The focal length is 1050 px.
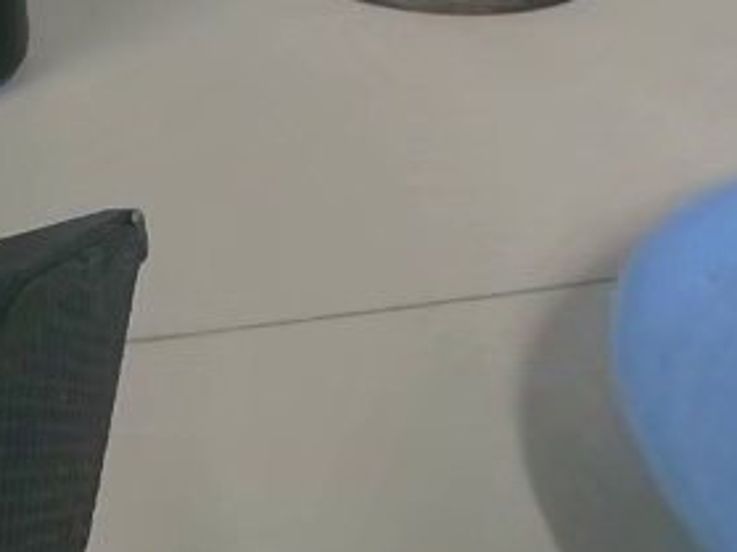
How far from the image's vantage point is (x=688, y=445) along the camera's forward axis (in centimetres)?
22.1

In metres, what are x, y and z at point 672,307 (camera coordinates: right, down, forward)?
(0.073, 0.007, 0.250)

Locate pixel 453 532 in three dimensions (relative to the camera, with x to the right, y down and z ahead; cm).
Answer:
(1.7, 5.1, 21.5)

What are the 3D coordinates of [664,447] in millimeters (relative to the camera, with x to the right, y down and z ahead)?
(59, 34, 211)

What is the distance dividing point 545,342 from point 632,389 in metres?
0.043

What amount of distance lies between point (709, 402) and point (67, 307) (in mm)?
181

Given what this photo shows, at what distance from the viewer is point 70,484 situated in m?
0.084

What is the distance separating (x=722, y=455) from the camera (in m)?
0.222

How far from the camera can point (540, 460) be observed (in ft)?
0.756

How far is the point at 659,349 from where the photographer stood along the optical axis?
239 mm

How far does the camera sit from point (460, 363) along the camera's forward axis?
10.01 inches

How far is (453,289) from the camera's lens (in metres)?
0.277

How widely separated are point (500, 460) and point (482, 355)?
0.034 meters

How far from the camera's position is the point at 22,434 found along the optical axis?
2.97 inches

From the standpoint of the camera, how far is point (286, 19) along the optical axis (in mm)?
409
